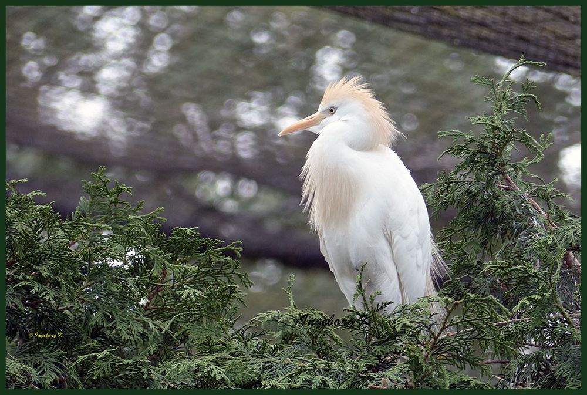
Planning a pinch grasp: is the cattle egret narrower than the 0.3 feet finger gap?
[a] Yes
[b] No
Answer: b
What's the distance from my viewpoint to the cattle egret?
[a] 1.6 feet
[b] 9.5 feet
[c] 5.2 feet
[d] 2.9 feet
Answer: c
